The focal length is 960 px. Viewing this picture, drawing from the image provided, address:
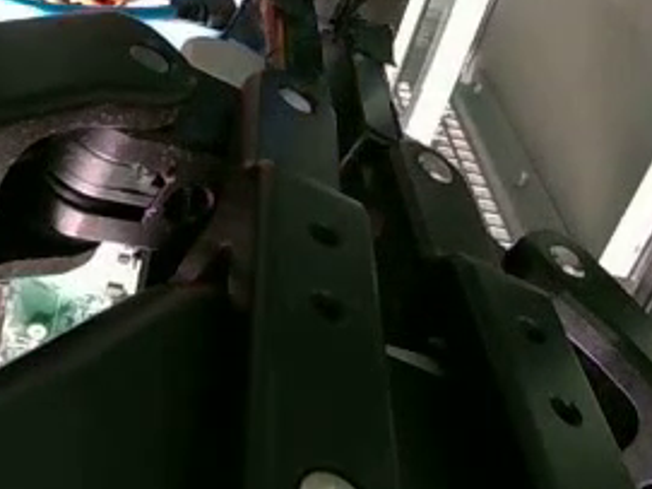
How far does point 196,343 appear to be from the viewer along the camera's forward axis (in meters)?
0.086

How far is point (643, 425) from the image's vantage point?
0.112 m

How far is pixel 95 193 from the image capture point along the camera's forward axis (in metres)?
0.110

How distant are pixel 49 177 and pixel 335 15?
0.248 ft

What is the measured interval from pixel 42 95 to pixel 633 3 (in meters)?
0.184

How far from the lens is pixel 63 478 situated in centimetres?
6.8

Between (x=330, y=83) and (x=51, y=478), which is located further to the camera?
(x=330, y=83)

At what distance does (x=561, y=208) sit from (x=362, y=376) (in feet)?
0.621

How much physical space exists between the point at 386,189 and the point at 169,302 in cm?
4.4

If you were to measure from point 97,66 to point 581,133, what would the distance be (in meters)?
0.180

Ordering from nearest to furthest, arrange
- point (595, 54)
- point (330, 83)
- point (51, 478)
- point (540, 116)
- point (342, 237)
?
point (51, 478), point (342, 237), point (330, 83), point (595, 54), point (540, 116)

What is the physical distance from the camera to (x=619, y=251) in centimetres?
18.6

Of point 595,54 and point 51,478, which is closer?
point 51,478

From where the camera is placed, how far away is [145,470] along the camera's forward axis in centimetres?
7.2

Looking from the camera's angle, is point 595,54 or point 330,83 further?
point 595,54

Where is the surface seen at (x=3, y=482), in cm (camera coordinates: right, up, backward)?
(-2.2, -1.6, -6.6)

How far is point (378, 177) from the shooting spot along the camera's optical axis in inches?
5.04

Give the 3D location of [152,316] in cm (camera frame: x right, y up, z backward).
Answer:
(-1.6, -0.6, -8.6)

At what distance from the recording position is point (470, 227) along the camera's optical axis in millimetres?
121

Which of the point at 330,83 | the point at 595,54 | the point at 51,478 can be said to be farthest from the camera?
the point at 595,54

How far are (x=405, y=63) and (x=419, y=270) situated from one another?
0.076 meters

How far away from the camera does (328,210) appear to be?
100mm

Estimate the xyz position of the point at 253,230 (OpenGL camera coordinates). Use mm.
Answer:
(-7, 2, -93)
